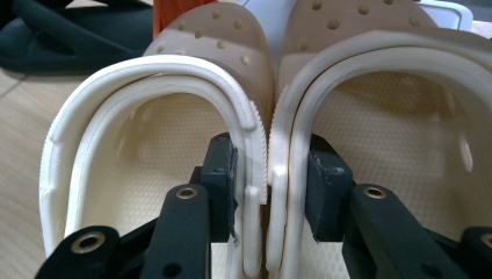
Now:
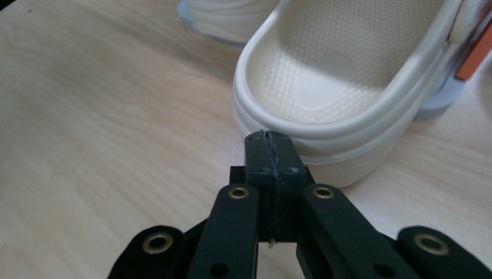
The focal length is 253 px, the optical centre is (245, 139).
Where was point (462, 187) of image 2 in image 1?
out of view
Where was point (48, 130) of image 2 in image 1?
out of view
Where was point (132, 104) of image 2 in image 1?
hidden
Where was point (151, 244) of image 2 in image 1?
on the gripper
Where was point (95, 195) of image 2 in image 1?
out of view
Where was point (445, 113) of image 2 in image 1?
hidden
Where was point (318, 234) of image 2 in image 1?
on the gripper
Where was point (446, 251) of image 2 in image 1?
on the gripper
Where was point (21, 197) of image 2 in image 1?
out of view
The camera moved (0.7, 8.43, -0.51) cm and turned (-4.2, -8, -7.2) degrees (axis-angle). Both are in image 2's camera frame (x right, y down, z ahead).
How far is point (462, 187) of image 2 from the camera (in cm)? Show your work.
In image 1: out of view, so can't triangulate
Estimated depth ≈ 13.3 cm
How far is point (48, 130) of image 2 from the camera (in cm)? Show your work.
In image 1: out of view, so can't triangulate
Estimated depth ≈ 21.6 cm
